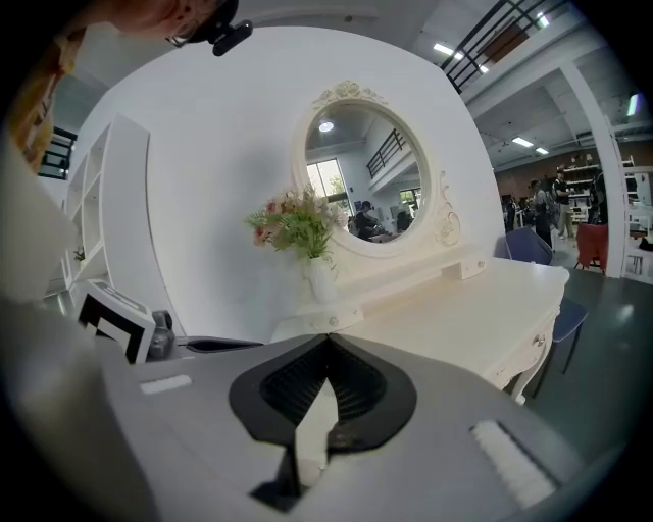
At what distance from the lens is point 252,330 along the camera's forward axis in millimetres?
548

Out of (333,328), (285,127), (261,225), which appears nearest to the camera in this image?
(261,225)

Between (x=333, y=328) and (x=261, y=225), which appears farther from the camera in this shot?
(x=333, y=328)

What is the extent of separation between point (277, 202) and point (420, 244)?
1.685 ft

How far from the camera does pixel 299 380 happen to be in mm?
74

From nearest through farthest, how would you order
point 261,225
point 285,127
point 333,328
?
point 261,225 < point 333,328 < point 285,127

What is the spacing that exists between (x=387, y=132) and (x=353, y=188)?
0.304 m

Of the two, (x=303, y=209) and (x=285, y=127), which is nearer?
(x=303, y=209)

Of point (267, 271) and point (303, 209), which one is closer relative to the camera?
point (303, 209)

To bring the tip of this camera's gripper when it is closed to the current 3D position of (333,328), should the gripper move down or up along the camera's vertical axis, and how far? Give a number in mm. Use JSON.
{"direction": "down", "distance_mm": 139}

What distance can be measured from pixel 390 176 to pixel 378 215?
16.9cm

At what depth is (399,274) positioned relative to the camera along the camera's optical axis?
1.561 ft

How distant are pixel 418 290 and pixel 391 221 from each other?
0.272m

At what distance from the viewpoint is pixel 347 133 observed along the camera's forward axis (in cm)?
48.9

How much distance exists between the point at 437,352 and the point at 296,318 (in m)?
0.463

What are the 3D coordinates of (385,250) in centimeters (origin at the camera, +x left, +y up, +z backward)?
(-19.7, 3.2, -51.7)

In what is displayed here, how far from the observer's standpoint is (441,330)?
0.286m

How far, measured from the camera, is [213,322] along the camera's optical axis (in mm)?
527

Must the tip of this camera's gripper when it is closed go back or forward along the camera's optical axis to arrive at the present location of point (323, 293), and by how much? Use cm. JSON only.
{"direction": "forward", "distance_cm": 30.2}

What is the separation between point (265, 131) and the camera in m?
0.457

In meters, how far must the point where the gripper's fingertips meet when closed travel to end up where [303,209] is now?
0.308

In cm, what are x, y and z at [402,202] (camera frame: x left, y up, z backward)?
(-28.9, 22.3, -54.8)

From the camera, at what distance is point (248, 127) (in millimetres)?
447

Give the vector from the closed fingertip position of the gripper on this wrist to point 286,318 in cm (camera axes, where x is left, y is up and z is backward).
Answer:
(15.5, -17.5, -45.2)

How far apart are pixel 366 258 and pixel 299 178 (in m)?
0.349

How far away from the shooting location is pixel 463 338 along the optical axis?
0.771 feet

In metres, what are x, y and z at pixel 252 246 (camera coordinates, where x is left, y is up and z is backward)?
(0.270, 0.047, -0.513)
